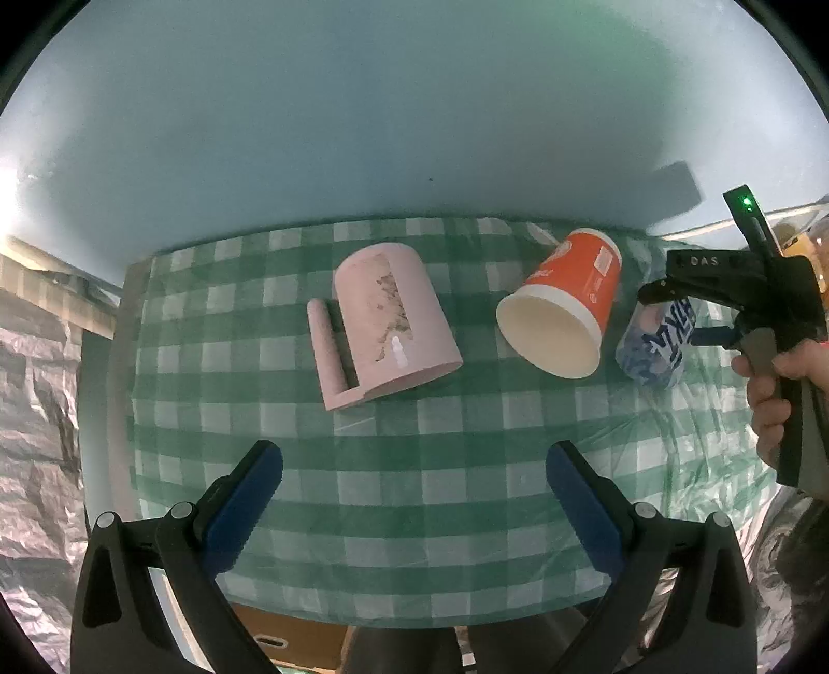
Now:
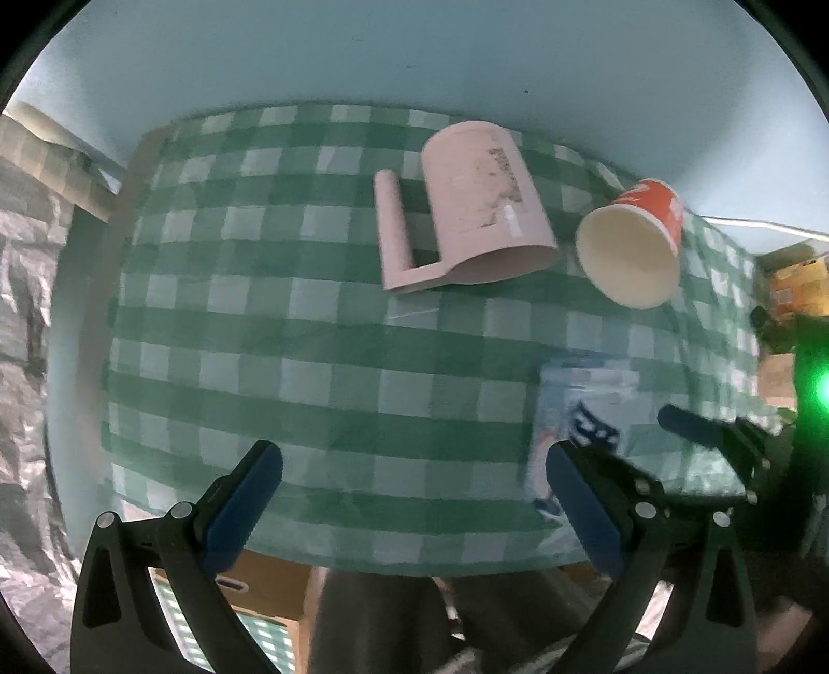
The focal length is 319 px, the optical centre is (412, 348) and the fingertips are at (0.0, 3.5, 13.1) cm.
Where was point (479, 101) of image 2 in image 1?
[392, 200]
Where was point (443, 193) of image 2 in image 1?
[348, 328]
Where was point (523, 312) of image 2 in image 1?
[454, 406]
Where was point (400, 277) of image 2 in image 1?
[334, 400]
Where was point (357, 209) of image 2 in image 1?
[299, 337]
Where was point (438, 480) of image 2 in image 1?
[396, 553]
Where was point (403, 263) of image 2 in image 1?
[336, 387]
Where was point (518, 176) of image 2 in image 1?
[406, 300]
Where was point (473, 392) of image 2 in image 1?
[416, 482]
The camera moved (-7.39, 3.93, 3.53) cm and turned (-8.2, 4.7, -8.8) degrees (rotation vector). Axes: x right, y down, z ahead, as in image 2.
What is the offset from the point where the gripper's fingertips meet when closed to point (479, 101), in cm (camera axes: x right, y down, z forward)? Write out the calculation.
Match in image 1: (392, 200)
Lens distortion: too large to triangulate
Estimated depth ≈ 21.1 cm
Right of the camera ≈ 5.9 cm
Down from the camera ≈ -21.5 cm
Offset = (right, down, depth) - fingertips = (5.9, -21.5, 21.1) - (0.0, 3.5, 13.1) = (5.9, -25.0, 8.0) cm
Between the fingers? no
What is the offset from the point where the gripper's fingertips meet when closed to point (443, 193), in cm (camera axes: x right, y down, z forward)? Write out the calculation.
Match in image 1: (348, 328)
Lens distortion: small
Without the rotation = (348, 328) rotated by (8.2, -4.7, 8.8) degrees = (326, 269)
Shift in x = 326 - 443 = -117 px
Pixels from centre = 326 - 412 = -86 px
Depth = (focal length × move right - pixels from centre × move ahead) / shift = (319 × (-7.39) - (-86) × 3.53) / (-117) = (-2357.41 - (-303.58)) / (-117) = -2053.83 / (-117) = 17.6 cm
Right of the camera ≈ 1.9 cm
Down from the camera ≈ -9.4 cm
Offset = (right, down, depth) - fingertips = (1.9, -9.4, 17.6) - (0.0, 3.5, 13.1) = (1.9, -12.9, 4.5) cm
Between the fingers? no
